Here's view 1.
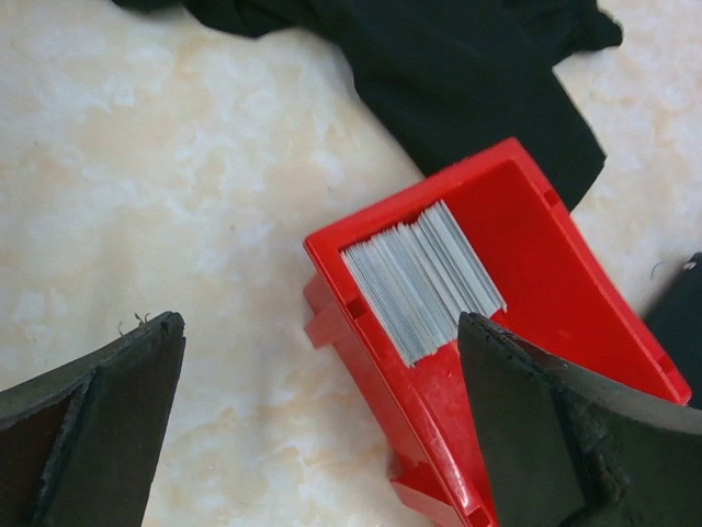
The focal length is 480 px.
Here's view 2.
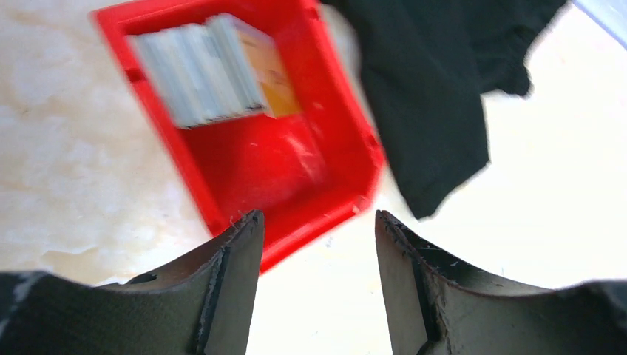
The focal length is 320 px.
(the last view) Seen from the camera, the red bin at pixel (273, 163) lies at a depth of twenty-seven centimetres.
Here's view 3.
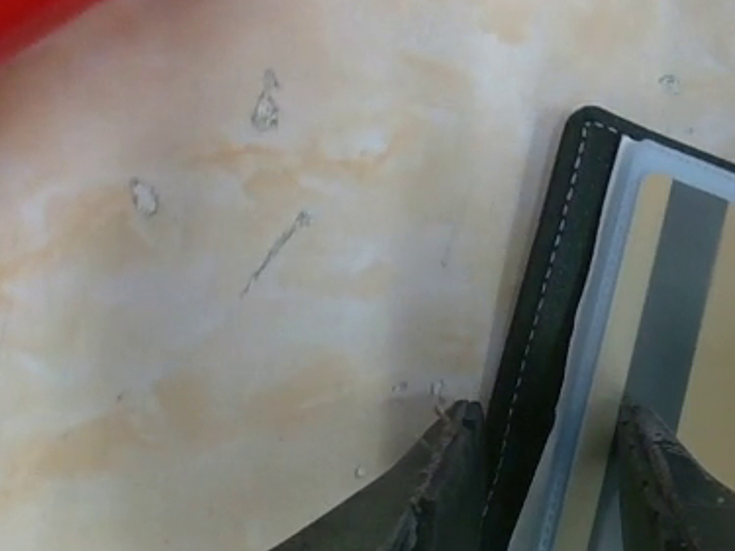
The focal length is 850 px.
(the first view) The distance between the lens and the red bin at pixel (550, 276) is twenty-four centimetres.
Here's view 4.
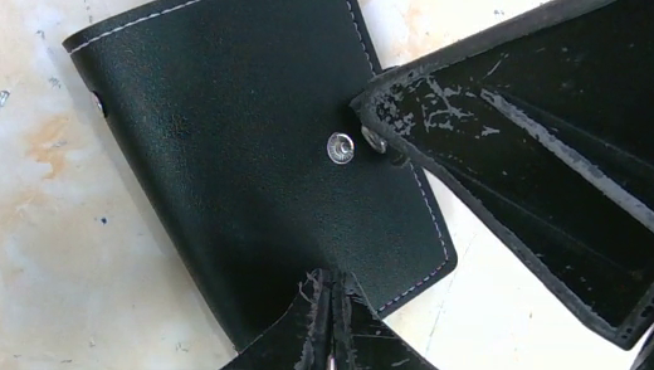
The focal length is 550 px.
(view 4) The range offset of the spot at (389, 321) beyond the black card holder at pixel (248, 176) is three centimetres.
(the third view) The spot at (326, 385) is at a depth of fifteen centimetres.
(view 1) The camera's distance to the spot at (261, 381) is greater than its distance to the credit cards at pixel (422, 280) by four centimetres.
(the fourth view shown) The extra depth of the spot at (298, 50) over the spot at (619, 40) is six centimetres.
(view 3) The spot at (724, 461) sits fifteen centimetres from the camera.
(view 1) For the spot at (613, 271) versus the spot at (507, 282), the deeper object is the spot at (613, 271).
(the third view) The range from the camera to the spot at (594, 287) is fifteen centimetres.
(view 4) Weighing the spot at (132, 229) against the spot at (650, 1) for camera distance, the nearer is the spot at (650, 1).
